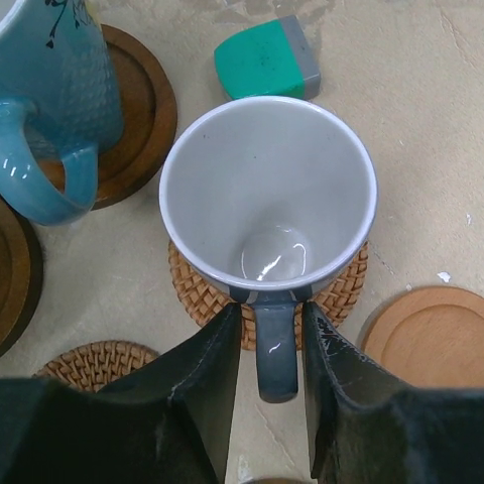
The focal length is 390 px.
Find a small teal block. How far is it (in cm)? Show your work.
Pixel: (266, 61)
Edge pixels: (221, 83), (312, 52)
Size in pixels = sqrt((312 - 221)^2 + (83 - 52)^2) = 96 px
Actual size ≈ 5.3 cm
Distance from the camera = focal length * actual size / size in pixels = 390 * 5.3 / 96 = 21.5 cm
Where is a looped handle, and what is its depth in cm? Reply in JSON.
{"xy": [4, 151], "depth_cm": 12.2}
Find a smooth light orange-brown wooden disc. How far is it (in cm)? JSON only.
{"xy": [445, 338], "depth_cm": 20.9}
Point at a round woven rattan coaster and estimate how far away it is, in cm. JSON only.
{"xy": [347, 290], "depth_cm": 21.1}
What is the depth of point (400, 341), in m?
0.207
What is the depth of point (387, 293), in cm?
21.7
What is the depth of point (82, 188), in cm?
16.8
